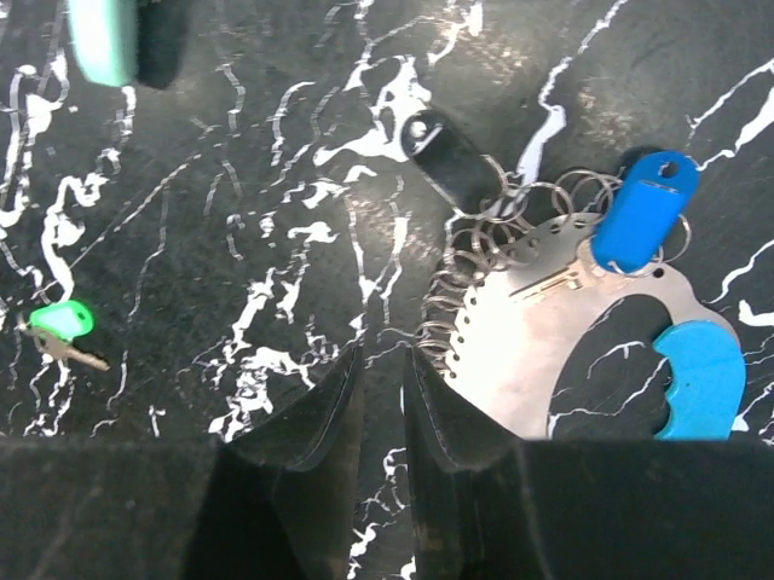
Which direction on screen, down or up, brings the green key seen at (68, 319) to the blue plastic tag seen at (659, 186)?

up

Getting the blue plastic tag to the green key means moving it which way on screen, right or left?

left

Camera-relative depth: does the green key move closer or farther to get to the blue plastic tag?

closer

